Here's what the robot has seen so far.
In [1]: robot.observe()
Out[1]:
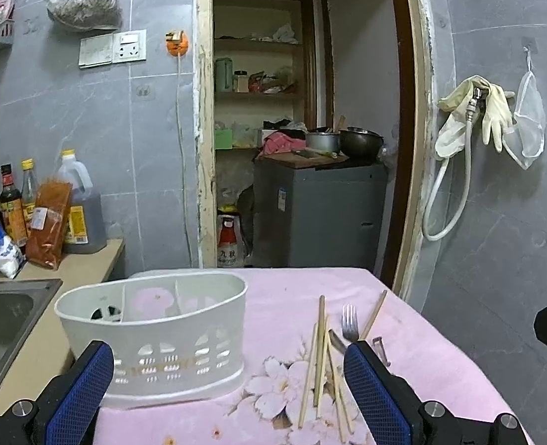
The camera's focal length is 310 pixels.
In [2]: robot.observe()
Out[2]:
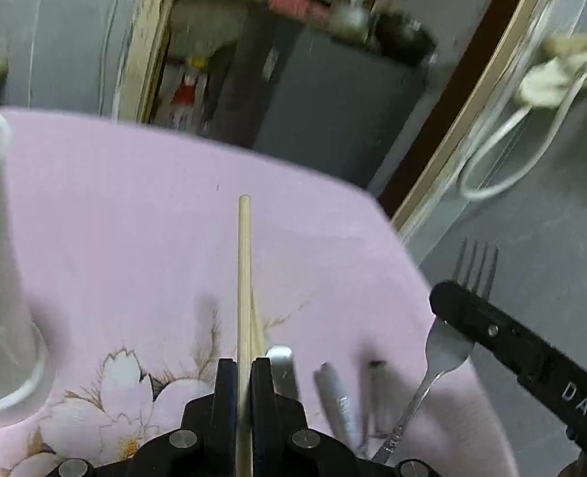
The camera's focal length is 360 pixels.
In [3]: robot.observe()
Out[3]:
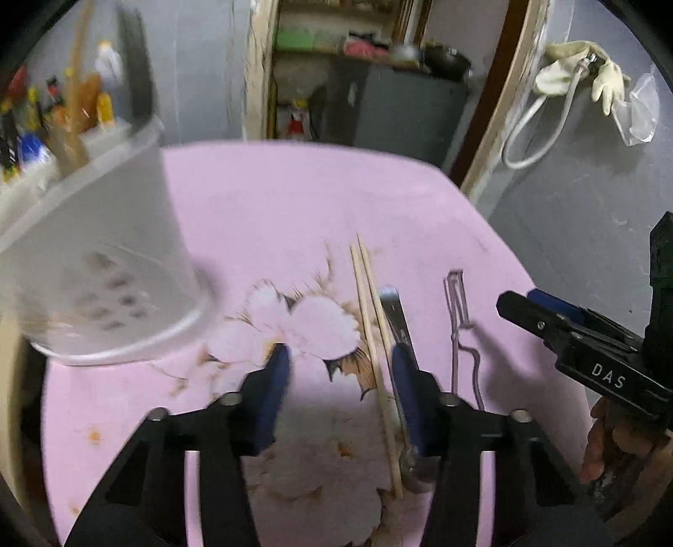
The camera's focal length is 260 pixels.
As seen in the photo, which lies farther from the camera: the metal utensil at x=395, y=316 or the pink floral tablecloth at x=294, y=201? the pink floral tablecloth
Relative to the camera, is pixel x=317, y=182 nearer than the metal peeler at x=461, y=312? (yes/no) no
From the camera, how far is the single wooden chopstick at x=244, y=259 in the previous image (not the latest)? 146 mm
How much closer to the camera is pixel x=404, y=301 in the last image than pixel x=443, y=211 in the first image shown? 783 mm
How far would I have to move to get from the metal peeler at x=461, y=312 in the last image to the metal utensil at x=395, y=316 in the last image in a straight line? 59 mm
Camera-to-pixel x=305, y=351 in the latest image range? 153 mm
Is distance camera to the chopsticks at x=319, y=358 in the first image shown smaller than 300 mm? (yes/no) no
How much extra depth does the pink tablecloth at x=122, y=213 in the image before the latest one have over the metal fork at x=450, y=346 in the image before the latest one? 68 mm
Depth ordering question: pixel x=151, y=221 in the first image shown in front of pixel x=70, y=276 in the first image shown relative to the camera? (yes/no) no
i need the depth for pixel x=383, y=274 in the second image 311 mm
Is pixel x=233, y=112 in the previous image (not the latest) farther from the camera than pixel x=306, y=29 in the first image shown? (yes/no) no
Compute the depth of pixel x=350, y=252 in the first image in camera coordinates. 1379 mm
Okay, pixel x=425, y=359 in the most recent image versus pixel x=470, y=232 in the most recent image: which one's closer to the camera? pixel x=425, y=359 in the most recent image
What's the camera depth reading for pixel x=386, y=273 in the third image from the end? 1137 mm
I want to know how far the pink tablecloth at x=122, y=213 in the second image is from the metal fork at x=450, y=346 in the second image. 221 mm
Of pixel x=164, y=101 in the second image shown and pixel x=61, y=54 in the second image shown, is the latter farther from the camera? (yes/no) no
